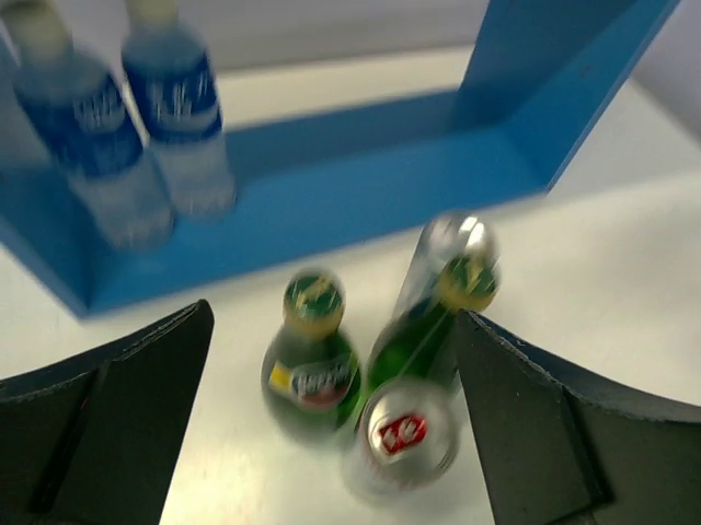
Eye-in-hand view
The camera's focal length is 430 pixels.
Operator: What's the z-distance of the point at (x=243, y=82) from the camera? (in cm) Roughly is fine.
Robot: The depth is 56cm.
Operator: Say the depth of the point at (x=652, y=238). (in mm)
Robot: Its depth is about 483mm.
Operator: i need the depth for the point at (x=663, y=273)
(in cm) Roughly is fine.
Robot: Around 46cm.
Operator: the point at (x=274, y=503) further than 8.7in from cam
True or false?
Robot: true
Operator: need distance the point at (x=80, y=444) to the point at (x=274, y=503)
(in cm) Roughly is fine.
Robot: I get 27cm.
